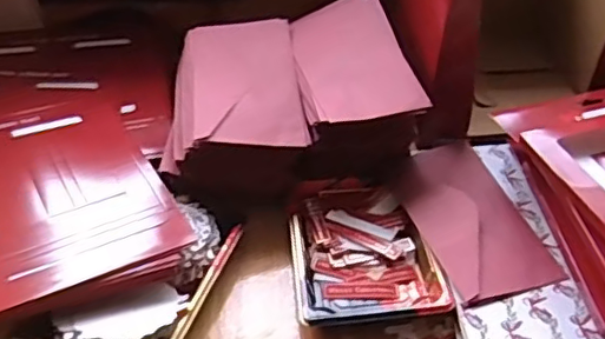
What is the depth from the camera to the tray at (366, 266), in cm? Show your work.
Opposite edges: (293, 285), (448, 285)
True size across the line of sight ≈ 12.6 cm
Size in pixels = 448 − 293 = 155 px
Focal length ≈ 680 px
Distance = focal length × true size / size in pixels = 680 × 12.6 / 155 = 55.3 cm
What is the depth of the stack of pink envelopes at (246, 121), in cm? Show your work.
Opposite edges: (235, 22), (235, 200)
True size across the line of sight ≈ 16.3 cm
Size in pixels = 200 − 22 = 178 px
Distance = focal length × true size / size in pixels = 680 × 16.3 / 178 = 62.3 cm
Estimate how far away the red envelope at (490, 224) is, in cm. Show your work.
Opposite edges: (414, 153), (518, 293)
True size across the line of sight ≈ 14.7 cm
Size in pixels = √((518 − 414)² + (293 − 153)²) = 174 px
Distance = focal length × true size / size in pixels = 680 × 14.7 / 174 = 57.4 cm
